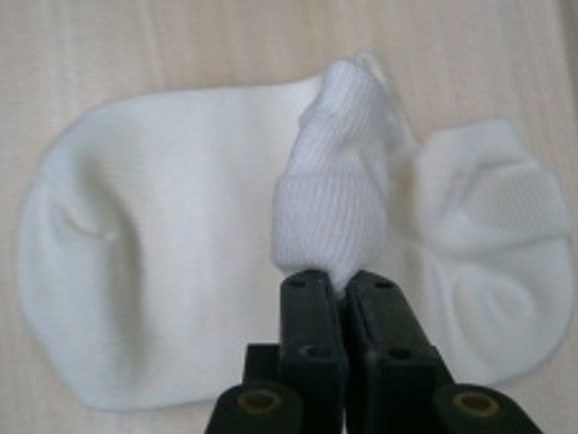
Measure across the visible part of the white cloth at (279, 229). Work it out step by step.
Real span ≈ 16.1 cm
Edges: (19, 249), (565, 209)
Span in the image = √((565 - 19)² + (249 - 209)²) = 547 px
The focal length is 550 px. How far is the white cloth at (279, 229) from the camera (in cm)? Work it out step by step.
Depth = focal length × real span / span in the image = 550 × 16.1 / 547 = 16.2 cm
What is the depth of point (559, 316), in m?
0.159
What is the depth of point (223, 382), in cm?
16.0
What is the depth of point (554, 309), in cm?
15.9
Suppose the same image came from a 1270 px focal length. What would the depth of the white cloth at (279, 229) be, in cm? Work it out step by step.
Depth = focal length × real span / span in the image = 1270 × 16.1 / 547 = 37.4 cm
